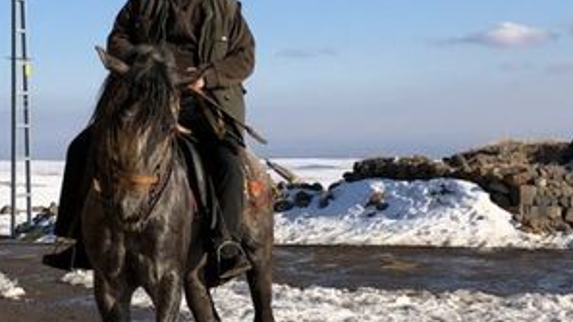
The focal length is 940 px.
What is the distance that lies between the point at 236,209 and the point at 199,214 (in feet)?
0.96

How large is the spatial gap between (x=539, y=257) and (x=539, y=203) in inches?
193

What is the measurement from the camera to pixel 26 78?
28.8 meters

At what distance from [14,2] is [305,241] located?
1256cm

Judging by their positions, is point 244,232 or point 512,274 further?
point 512,274

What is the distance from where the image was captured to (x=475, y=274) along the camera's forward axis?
56.3 feet

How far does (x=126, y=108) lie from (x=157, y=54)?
1.48 ft

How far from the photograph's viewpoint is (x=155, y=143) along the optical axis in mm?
5283

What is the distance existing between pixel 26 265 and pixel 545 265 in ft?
33.6

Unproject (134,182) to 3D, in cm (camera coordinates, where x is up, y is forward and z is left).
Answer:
(-12, 514, 84)

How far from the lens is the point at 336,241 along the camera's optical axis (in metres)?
23.1

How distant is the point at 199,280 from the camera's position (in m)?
6.74

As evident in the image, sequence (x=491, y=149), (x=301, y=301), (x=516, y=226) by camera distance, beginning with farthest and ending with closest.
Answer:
(x=491, y=149)
(x=516, y=226)
(x=301, y=301)

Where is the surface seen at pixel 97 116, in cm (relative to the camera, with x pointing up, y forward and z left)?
(26, 548, 111)

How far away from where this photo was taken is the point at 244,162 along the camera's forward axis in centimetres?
670

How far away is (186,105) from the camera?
6.71 m

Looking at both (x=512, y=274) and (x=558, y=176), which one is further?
(x=558, y=176)

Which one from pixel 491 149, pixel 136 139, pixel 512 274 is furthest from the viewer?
pixel 491 149

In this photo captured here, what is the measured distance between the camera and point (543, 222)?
24129 millimetres

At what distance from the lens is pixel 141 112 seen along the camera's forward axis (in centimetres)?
517

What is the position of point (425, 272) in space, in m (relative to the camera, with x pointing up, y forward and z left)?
(-2.07, 17.49, -2.55)

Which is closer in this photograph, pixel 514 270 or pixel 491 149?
pixel 514 270

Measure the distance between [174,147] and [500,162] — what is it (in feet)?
78.8
